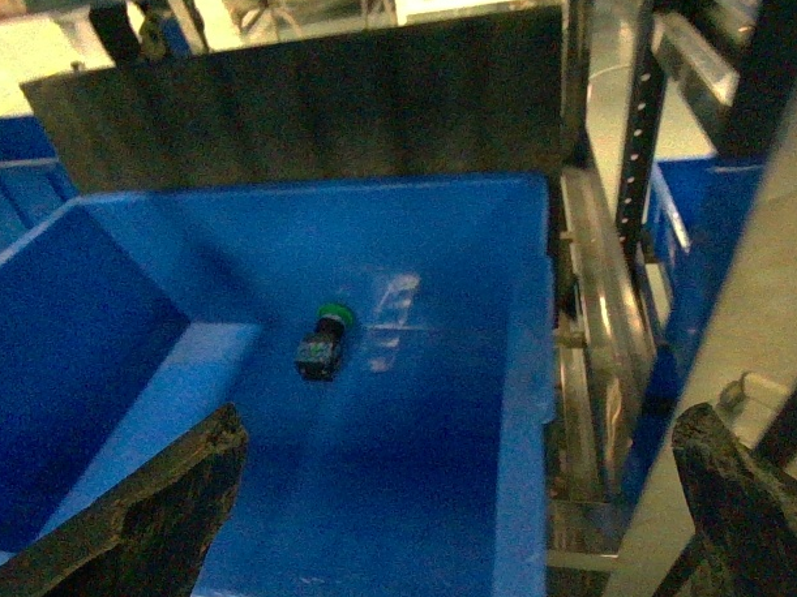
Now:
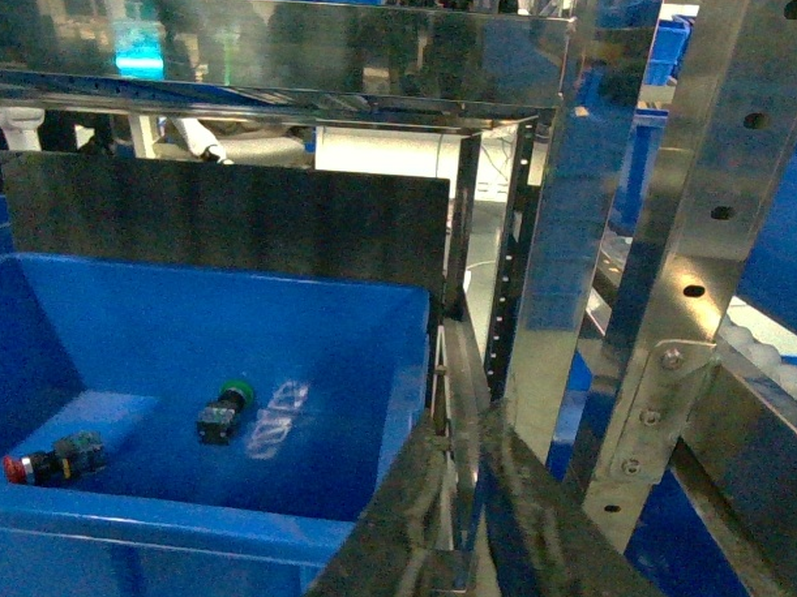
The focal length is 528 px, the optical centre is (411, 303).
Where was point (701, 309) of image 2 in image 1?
out of view
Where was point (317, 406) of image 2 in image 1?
[425, 319]
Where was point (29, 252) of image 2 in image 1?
[89, 194]
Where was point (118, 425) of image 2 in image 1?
[224, 362]
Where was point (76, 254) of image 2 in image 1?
[135, 187]
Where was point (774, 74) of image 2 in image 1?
out of view
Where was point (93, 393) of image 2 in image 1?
[197, 325]
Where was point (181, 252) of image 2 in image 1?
[238, 167]
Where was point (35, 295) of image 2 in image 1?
[112, 237]
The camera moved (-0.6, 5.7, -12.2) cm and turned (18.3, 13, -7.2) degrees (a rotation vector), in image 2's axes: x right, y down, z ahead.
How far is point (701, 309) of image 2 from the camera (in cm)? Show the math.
Same point in image 1: out of view, so can't triangulate
Depth by eye ≈ 32.0 cm
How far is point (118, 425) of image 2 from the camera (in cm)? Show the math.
Same point in image 1: (224, 362)
Lens distortion: small
Without the rotation = (224, 362) rotated by (-18.3, -13, 7.2) degrees = (28, 526)
Shift in y = 526 − 425 = 101 px
Pixels from centre = 526 − 303 = 223 px
Depth = (focal length × move down − pixels from centre × move ahead) ÷ shift = (528 × 5.7 − 223 × (-12.2)) ÷ 101 = (3009.6 − (-2720.6)) ÷ 101 = 5730.2 ÷ 101 = 56.7 cm
